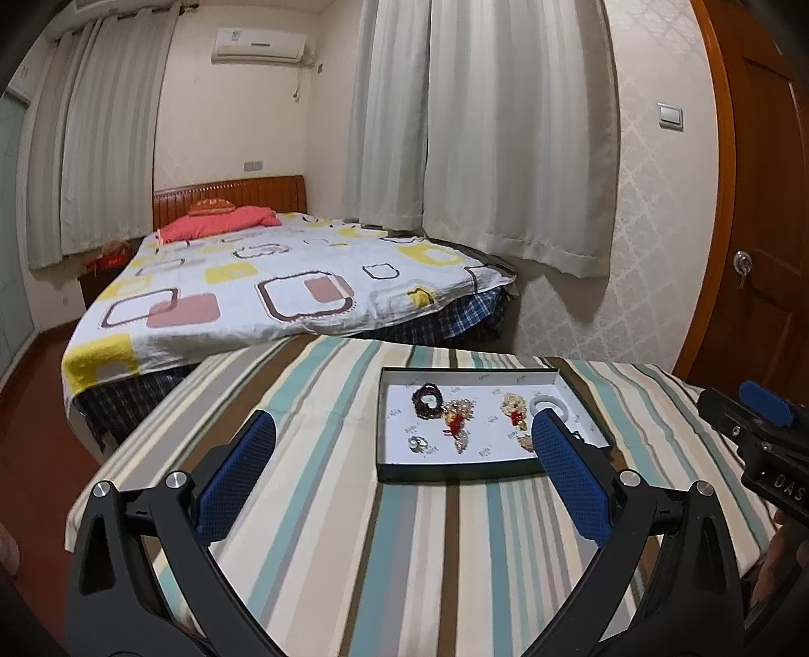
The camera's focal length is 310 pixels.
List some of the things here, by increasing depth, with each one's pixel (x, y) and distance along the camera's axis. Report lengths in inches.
bed: [329, 558]; 9.4 in
shallow rectangular box: [410, 448]; 15.4 in
silver ring: [416, 444]; 15.6 in
dark bead bracelet: [422, 411]; 17.8 in
bed: [173, 307]; 24.5 in
grey curtain: [523, 159]; 36.8 in
grey curtain: [387, 155]; 55.7 in
red pillow: [186, 227]; 64.6 in
red pillow: [204, 207]; 69.9 in

